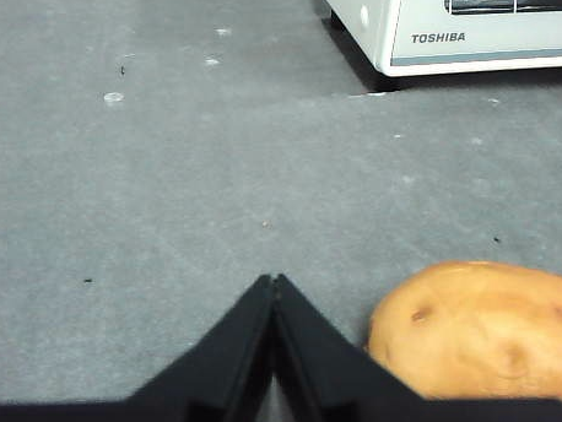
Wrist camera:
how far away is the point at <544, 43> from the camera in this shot The camera is 0.43m from the point at <544, 43>.
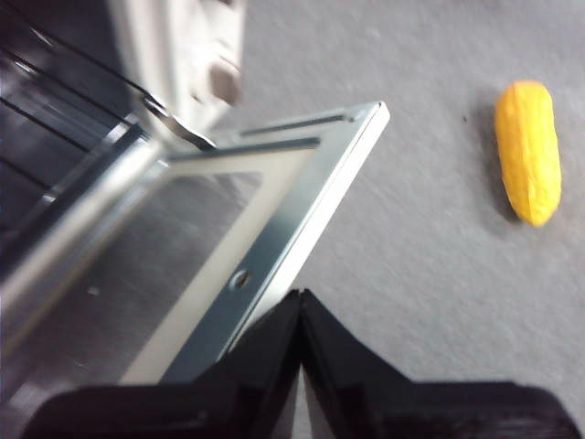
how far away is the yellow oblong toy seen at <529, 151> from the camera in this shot The camera is 0.33m from the yellow oblong toy seen at <529, 151>.
